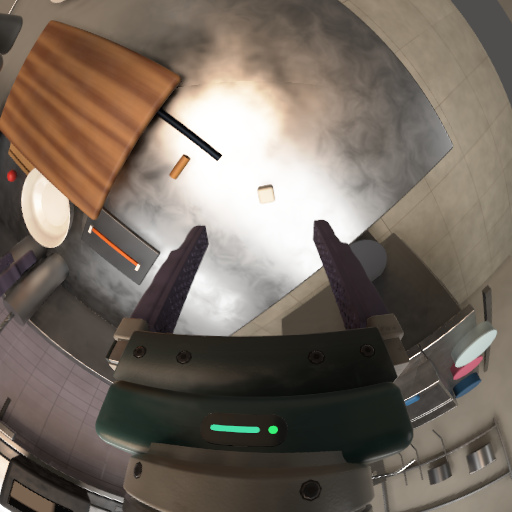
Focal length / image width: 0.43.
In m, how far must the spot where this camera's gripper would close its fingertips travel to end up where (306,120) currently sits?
0.299

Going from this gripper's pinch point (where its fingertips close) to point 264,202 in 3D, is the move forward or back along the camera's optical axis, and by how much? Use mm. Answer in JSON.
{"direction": "forward", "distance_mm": 233}

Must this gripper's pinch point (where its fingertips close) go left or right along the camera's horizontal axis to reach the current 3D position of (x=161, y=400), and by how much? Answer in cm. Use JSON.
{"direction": "left", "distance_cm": 2.6}

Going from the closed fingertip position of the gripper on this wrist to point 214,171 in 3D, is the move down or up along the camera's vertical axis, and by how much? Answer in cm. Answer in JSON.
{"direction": "up", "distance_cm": 14.4}

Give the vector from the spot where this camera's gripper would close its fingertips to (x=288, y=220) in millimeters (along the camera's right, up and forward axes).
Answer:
(64, 54, 281)

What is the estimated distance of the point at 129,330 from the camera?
74 millimetres

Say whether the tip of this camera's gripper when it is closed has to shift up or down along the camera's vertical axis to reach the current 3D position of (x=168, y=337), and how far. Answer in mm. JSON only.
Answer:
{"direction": "down", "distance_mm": 44}

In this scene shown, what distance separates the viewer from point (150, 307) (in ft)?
0.291

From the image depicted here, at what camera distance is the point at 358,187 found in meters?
0.401

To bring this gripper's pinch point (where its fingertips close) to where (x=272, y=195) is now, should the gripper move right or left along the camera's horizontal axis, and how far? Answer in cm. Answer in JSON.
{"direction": "right", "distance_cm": 2.7}

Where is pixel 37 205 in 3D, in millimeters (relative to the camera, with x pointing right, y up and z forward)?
(-624, 144, 405)

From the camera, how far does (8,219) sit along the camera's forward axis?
0.461 metres

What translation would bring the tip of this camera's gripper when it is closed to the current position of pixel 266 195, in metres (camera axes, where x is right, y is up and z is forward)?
(0.016, 0.091, 0.226)

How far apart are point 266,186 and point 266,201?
0.028 meters

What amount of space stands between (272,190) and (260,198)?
0.027m

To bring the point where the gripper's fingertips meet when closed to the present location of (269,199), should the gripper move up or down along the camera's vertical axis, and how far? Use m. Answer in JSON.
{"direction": "up", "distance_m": 0.085}

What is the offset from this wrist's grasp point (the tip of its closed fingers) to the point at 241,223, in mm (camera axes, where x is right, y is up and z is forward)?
(-33, 49, 289)

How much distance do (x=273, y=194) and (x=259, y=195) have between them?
0.084 ft

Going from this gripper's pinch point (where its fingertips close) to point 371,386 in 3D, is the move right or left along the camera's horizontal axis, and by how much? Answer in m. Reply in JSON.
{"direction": "right", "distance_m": 0.026}

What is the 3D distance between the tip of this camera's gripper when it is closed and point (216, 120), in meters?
0.302
